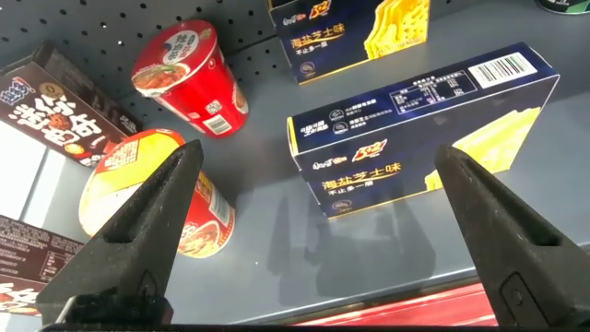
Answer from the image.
the navy biscuit box seen at (365, 141) z distance from camera: 19.3 cm
length of the red noodle cup seen at (181, 74): 12.1 cm
object width the red noodle cup seen at (181, 74): 7.9 cm
the red noodle cup seen at (181, 74) depth (from camera): 28.1 cm
